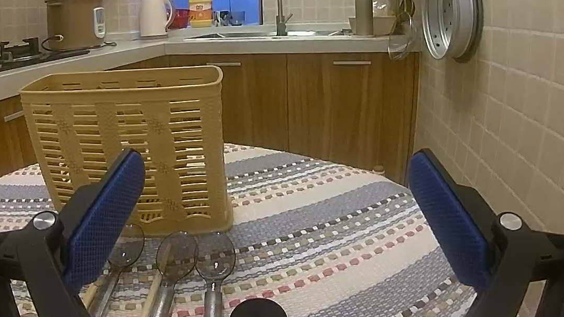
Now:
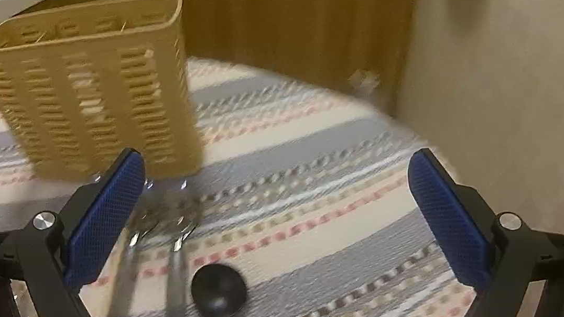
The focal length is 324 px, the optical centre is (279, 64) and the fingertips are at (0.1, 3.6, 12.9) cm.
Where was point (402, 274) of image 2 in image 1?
[435, 300]
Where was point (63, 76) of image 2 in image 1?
[112, 124]
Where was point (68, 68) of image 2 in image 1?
[120, 116]
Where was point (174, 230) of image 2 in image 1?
[208, 276]
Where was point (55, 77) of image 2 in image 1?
[104, 124]
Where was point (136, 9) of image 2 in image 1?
[175, 76]
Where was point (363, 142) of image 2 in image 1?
[381, 200]
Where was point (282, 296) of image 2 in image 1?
out of view
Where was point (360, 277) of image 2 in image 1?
[395, 306]
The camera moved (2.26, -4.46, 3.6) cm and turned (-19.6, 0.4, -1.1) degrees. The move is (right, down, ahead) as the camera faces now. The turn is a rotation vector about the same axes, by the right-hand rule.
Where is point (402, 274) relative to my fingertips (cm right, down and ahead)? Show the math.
In image 1: (435, 300)
Lens distortion: too large to triangulate
Estimated depth ≈ 18.9 cm
Right of the camera ≈ 9.1 cm
Down from the camera ≈ 15.5 cm
Offset = (right, down, depth) - fingertips = (9.1, 15.5, 18.9) - (0.1, 3.6, 12.9) = (9.0, 11.9, 6.0) cm
Between the fingers? no
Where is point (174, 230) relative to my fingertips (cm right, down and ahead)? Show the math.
In image 1: (208, 276)
Lens distortion: too large to triangulate
Estimated depth ≈ 22.6 cm
Right of the camera ≈ -8.4 cm
Down from the camera ≈ 13.3 cm
Offset = (right, down, depth) - fingertips = (-8.4, 13.3, 22.6) - (0.1, 3.6, 12.9) = (-8.5, 9.7, 9.7) cm
Between the fingers? no
